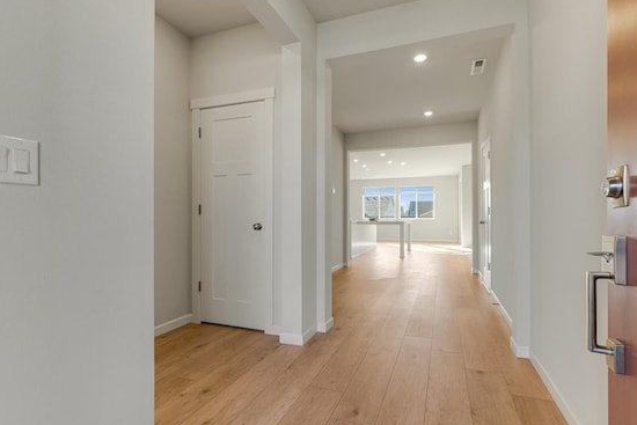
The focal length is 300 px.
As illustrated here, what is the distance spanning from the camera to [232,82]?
2.95 m

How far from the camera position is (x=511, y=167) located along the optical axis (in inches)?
95.9

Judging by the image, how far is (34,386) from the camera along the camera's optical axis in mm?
856

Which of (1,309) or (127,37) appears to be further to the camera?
(127,37)

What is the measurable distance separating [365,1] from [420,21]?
480mm

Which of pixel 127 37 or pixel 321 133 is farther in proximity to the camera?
pixel 321 133

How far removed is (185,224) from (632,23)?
10.4ft

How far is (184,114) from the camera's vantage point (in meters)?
3.07

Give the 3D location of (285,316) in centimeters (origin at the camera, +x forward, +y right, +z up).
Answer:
(249, -27, -87)

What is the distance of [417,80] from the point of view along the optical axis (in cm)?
392

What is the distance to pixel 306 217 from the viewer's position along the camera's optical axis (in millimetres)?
2549

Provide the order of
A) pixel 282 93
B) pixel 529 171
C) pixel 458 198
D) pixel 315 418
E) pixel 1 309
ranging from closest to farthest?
pixel 1 309 < pixel 315 418 < pixel 529 171 < pixel 282 93 < pixel 458 198

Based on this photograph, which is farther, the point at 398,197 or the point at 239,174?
the point at 398,197

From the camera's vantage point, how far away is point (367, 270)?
19.2 feet

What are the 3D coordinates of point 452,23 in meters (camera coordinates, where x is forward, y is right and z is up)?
(2.36, 1.05, 1.47)

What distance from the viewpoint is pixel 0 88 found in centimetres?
83

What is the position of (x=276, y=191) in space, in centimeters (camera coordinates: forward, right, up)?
(272, -37, 18)

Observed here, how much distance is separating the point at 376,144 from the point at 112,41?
565 cm

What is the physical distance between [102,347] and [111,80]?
911 millimetres

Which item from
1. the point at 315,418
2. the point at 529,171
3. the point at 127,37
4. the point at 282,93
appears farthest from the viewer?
the point at 282,93

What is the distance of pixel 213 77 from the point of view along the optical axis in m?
3.04

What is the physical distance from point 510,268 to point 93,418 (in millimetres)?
2908

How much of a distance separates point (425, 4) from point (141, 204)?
2.58 meters
